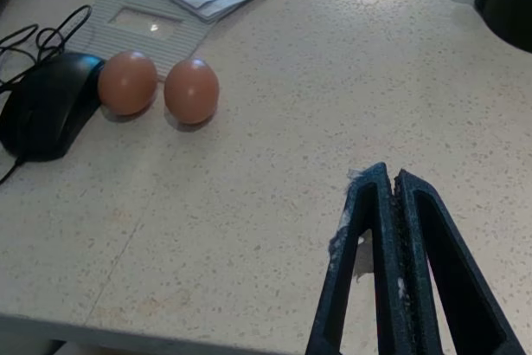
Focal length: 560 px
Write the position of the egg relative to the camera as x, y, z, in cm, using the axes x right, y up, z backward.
-11.9, 9.5, -44.7
